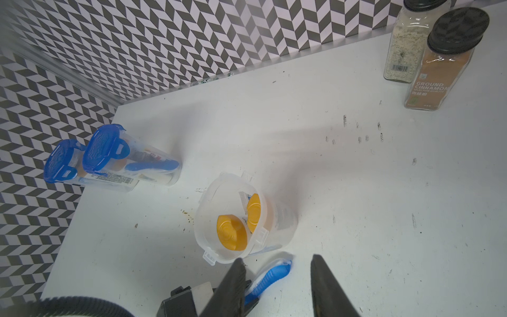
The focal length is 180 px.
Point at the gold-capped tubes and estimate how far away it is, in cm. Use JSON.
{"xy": [232, 232], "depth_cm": 17.5}
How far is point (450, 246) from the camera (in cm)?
20.5
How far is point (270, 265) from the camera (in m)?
0.274
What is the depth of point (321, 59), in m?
0.367
